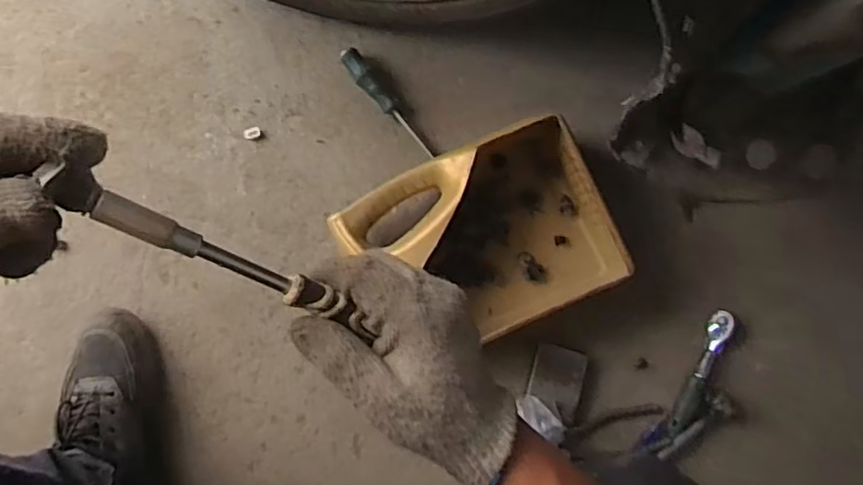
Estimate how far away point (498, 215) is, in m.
0.642
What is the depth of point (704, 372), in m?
0.686
